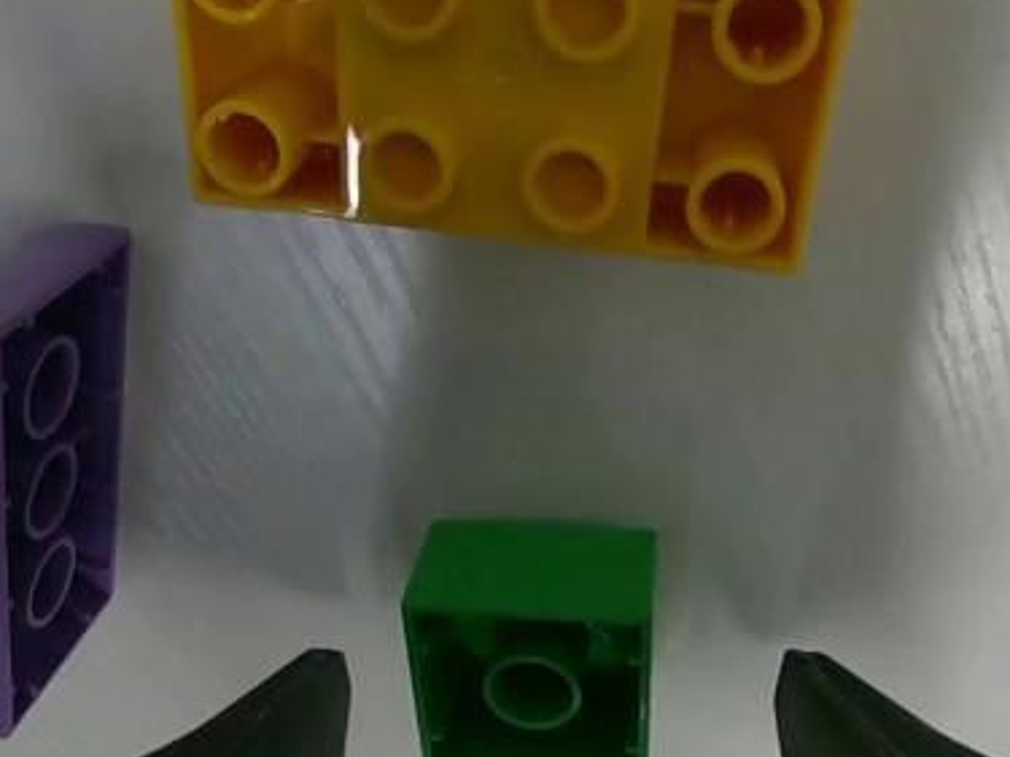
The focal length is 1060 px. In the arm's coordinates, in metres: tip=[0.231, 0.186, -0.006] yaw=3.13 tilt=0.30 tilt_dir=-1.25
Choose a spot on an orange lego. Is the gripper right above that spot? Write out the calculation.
Orange lego: pixel (580, 71)
Where the gripper would land: (559, 670)
Error right in the image ≈ 0.003 m
Error up in the image ≈ 0.080 m
Image right, in the arm's axes = (cos(yaw), sin(yaw)) = (cos(3.13), sin(3.13)) = (-1.000, 0.012)
Image up, in the arm's axes = (-sin(yaw), cos(yaw)) = (-0.012, -1.000)
Move = error right · image right + error up · image up = 0.003 · (-1.000, 0.012) + 0.080 · (-0.012, -1.000) = (-0.004, -0.080) m
Goal = tip + move = (0.231, 0.186) + (-0.004, -0.080) = (0.227, 0.106) m
Distance to move = √((-0.004)² + (-0.080)²) = 0.080 m
Lined up (within 0.02 m)? 0.080 ≥ 0.02, so no
